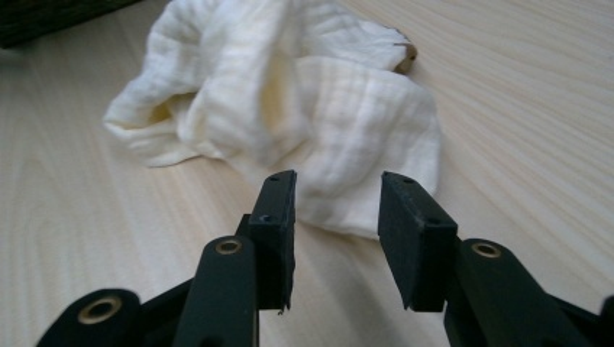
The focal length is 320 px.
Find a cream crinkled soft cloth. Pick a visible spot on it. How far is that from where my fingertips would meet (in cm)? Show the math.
Where the fingertips would meet: pixel (331, 191), depth ~ 11.2 cm
Cream crinkled soft cloth: pixel (283, 109), depth ~ 12.3 cm
Forward = object depth - fingertip depth = 12.3 - 11.2 = 1.1 cm
Right of the fingertips ~ -1.8 cm
Down from the fingertips ~ -3.2 cm
Distance = sqrt(forward**2 + right**2 + down**2) = sqrt(1.1**2 + (-1.8)**2 + (-3.2)**2) = 3.8 cm
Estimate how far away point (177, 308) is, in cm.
6.1
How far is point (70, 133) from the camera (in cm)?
19.4
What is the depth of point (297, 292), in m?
0.13
